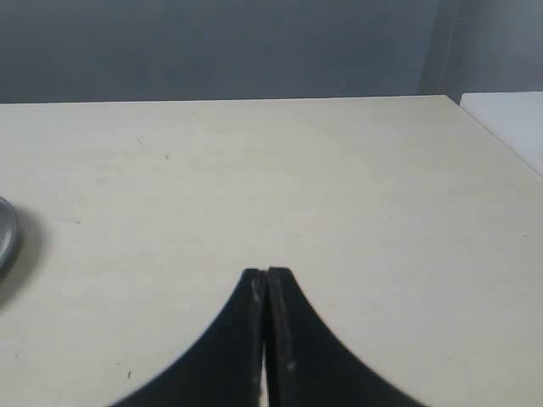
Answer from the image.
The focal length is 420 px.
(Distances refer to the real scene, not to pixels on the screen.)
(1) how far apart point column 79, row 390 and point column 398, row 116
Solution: Roughly 529 mm
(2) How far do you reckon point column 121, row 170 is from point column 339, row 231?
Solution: Roughly 265 mm
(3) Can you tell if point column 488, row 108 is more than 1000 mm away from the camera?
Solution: Nope
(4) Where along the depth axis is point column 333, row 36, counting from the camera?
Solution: Roughly 874 mm
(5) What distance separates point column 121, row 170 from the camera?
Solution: Roughly 493 mm
